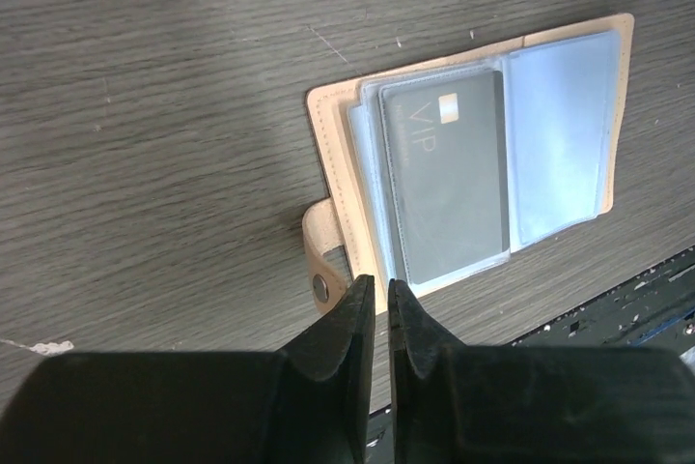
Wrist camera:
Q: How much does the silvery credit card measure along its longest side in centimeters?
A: 8.6 cm
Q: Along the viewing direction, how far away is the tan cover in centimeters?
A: 17.3 cm
